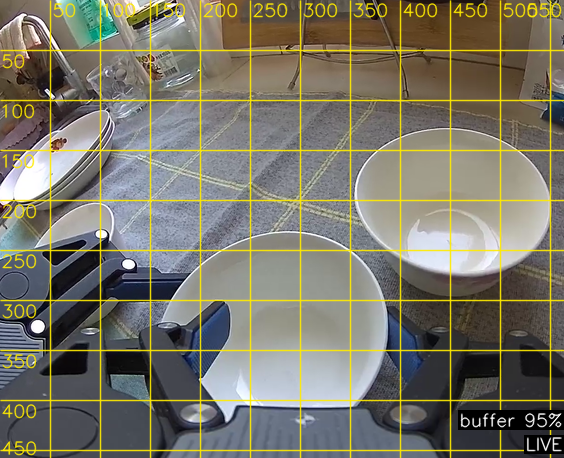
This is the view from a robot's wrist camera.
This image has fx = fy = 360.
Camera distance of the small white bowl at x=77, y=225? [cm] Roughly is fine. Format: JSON {"estimate_cm": 30}
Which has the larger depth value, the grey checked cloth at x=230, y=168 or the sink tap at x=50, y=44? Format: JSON {"estimate": "sink tap"}
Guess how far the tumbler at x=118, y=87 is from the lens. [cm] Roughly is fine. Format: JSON {"estimate_cm": 48}
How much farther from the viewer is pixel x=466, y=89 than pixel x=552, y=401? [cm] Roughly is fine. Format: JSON {"estimate_cm": 28}
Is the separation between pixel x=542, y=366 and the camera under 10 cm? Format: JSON {"estimate": true}
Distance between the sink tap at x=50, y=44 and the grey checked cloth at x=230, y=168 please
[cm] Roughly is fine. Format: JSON {"estimate_cm": 66}
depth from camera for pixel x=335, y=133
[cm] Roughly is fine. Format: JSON {"estimate_cm": 33}
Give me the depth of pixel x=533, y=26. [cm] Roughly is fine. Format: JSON {"estimate_cm": 25}
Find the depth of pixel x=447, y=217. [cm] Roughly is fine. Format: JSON {"estimate_cm": 21}
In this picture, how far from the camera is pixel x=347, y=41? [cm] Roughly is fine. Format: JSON {"estimate_cm": 34}
